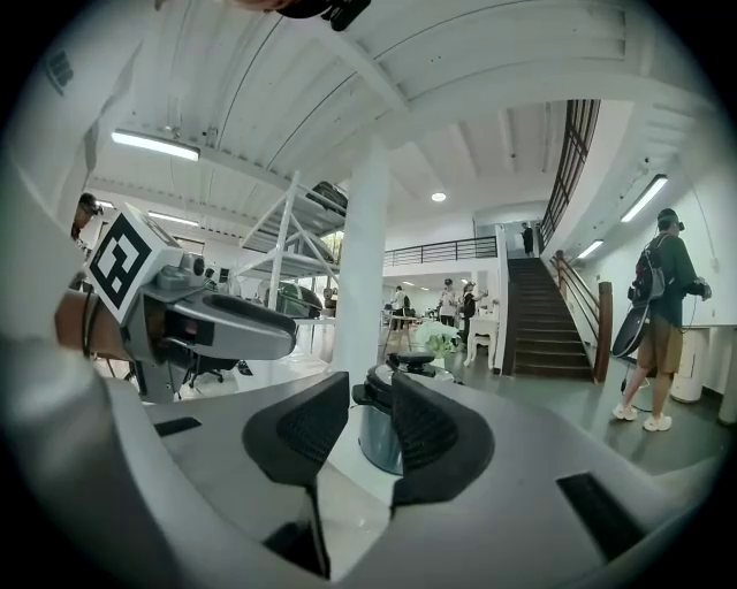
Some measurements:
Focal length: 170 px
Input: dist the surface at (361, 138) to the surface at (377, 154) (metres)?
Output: 0.341 metres
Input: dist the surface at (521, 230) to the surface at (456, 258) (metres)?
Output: 3.064 metres
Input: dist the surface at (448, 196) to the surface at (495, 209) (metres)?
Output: 2.076 metres
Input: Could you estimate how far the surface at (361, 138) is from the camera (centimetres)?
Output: 139.0 centimetres
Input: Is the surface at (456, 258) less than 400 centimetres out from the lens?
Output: no
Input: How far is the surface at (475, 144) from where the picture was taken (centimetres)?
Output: 426.4 centimetres
